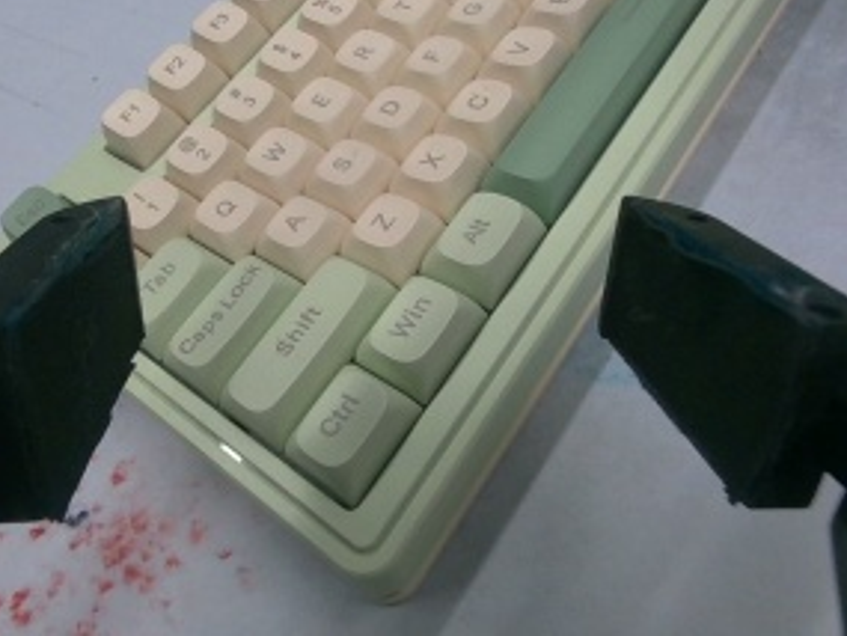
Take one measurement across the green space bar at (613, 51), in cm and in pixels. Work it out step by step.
Physical span ~ 1.8 cm
Edge pixels: (589, 35), (653, 79)
Span in the image = sqrt((653 - 589)**2 + (79 - 35)**2) = 78 px
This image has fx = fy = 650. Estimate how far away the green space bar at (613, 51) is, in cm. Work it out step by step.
Depth = focal length * physical span / span in the image = 650 * 1.8 / 78 = 15.0 cm
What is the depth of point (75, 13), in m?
0.30
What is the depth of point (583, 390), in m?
0.14
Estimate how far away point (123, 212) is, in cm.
10.1
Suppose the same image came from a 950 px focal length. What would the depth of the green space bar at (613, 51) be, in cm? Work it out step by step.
Depth = focal length * physical span / span in the image = 950 * 1.8 / 78 = 21.9 cm
